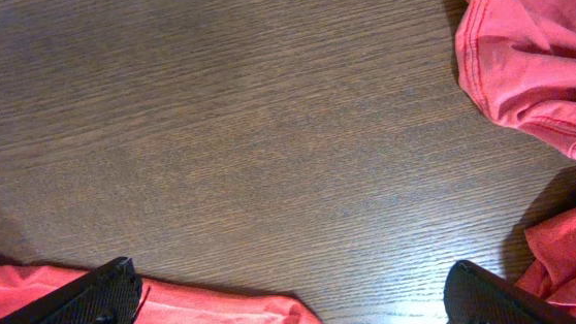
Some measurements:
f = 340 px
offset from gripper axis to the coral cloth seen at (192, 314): 2.7 in left; 4.8 in down
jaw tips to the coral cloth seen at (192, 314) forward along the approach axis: 3.5 in
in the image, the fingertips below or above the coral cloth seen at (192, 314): above
